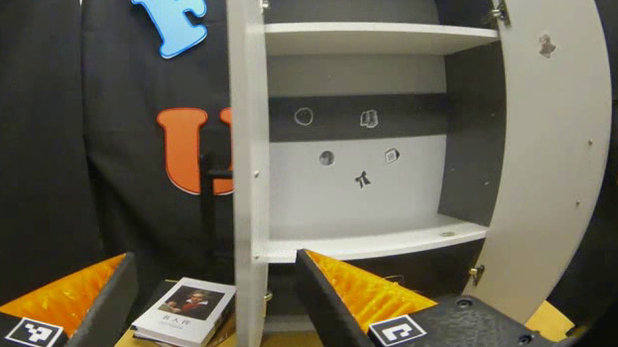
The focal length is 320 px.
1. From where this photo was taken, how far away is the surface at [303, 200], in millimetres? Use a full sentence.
Looking through the camera, the surface at [303, 200] is about 809 millimetres away.
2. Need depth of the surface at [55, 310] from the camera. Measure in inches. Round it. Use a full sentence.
The surface at [55, 310] appears at a camera distance of 3 inches.
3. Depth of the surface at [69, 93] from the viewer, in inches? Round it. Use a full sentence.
The distance between the lens and the surface at [69, 93] is 27 inches.
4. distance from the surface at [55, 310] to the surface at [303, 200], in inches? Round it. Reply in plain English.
Straight-line distance, the surface at [55, 310] to the surface at [303, 200]: 29 inches.
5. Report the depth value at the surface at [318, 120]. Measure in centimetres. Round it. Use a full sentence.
From where the picture was taken, the surface at [318, 120] is about 75 centimetres away.
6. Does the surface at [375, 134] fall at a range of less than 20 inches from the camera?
no
